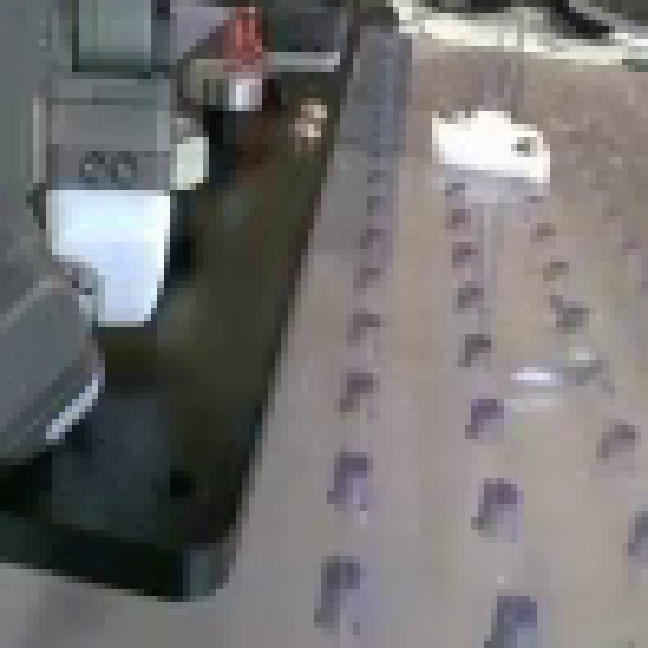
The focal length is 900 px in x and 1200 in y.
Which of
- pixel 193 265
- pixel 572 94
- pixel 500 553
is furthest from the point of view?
pixel 572 94

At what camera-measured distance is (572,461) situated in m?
0.166

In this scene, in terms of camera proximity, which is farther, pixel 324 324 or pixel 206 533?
pixel 324 324

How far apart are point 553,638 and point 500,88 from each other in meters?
0.325

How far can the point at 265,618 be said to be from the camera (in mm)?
122

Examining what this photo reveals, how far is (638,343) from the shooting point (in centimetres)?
21.1

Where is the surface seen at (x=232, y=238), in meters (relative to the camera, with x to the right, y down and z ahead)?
(-0.022, -0.015, 0.209)

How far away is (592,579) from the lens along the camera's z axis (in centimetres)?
13.9

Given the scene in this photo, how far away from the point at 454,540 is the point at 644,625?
1.12 inches

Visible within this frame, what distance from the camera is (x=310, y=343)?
189mm

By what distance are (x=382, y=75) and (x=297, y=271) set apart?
228 mm

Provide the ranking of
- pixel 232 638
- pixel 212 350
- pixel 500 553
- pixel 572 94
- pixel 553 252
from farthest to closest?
pixel 572 94
pixel 553 252
pixel 212 350
pixel 500 553
pixel 232 638

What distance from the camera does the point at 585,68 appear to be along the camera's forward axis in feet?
1.667

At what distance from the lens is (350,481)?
5.81 inches

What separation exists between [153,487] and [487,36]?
0.958 metres

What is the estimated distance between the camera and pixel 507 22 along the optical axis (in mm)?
1115

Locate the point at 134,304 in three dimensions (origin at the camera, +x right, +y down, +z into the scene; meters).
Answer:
(-0.034, -0.003, 0.157)

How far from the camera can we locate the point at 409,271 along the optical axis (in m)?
0.228

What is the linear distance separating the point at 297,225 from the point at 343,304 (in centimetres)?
2.4

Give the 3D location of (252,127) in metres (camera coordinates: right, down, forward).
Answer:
(-0.023, -0.047, 0.282)

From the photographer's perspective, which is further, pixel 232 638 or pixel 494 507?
pixel 494 507

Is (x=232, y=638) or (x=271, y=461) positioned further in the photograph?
(x=271, y=461)

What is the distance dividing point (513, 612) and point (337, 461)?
38 mm
